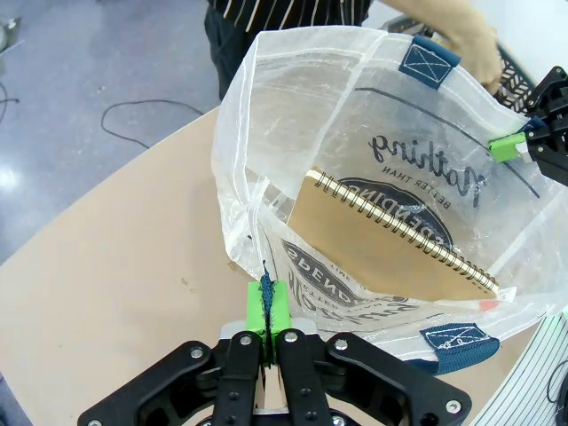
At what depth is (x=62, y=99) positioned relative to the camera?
55.06 inches

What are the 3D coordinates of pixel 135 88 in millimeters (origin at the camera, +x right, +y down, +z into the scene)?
(-773, -674, 1465)

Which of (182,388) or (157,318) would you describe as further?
(157,318)

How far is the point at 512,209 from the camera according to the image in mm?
270

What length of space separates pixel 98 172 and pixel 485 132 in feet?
4.930

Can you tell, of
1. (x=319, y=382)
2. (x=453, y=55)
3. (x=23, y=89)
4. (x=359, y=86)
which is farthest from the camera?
(x=23, y=89)

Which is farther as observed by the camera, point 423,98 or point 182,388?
point 423,98

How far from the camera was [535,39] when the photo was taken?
1.880ft

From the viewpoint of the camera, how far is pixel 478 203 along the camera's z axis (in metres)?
0.288

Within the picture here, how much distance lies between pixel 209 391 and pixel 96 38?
218.6 cm

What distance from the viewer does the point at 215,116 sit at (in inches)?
16.59

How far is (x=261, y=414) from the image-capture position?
0.237 feet

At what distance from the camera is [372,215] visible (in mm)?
239

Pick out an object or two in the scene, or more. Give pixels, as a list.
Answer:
- spiral notebook (382, 241)

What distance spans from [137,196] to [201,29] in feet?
5.519

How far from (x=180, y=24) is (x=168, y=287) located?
6.060 ft

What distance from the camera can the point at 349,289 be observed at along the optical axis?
0.299m

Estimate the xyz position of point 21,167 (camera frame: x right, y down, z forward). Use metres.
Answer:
(-1.367, -0.262, 1.268)
